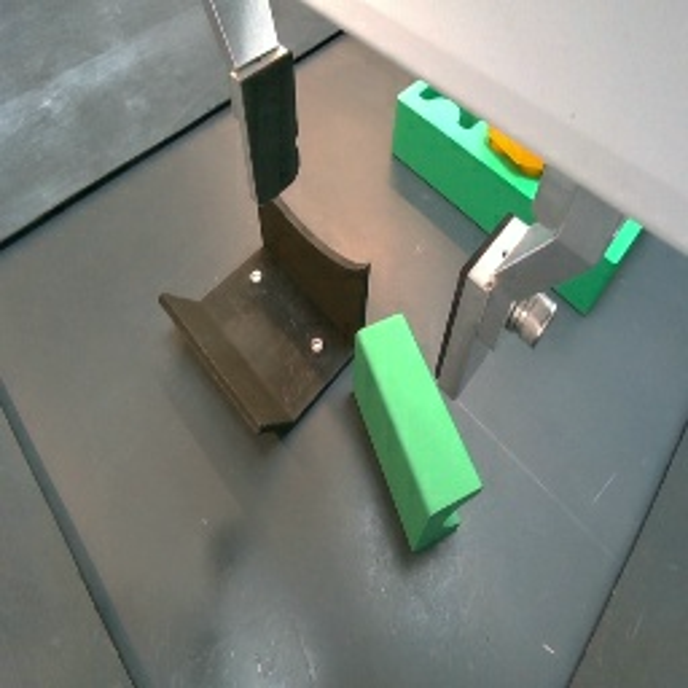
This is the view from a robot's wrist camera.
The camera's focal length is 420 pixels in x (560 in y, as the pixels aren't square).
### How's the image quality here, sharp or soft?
A bit soft and low-res, but usable.

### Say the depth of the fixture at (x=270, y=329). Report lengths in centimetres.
34.2cm

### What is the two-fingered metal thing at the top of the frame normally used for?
It's a gripper, used to grasp and hold parts so they can be moved.

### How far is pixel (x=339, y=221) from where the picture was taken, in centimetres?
40.8cm

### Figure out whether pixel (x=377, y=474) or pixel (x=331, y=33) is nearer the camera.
Pixel (x=377, y=474)

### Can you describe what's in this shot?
A gripper's two fingers reach over a dark grey work surface holding a black cradle-like bracket with two screws, a loose green block, and another green part with an orange piece by it.

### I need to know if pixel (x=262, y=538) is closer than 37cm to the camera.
Yes

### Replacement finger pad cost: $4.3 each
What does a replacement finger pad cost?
$4.3 each

